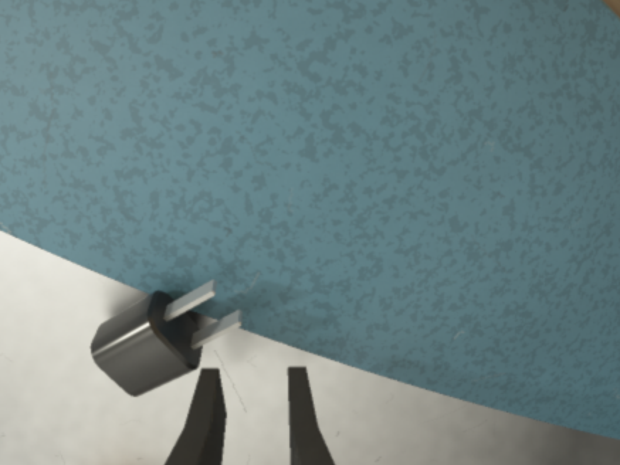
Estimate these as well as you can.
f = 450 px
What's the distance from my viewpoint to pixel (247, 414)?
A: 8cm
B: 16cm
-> B: 16cm
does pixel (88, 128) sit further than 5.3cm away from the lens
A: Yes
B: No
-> A: Yes
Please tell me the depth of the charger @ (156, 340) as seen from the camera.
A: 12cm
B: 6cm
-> A: 12cm
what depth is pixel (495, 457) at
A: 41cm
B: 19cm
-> B: 19cm
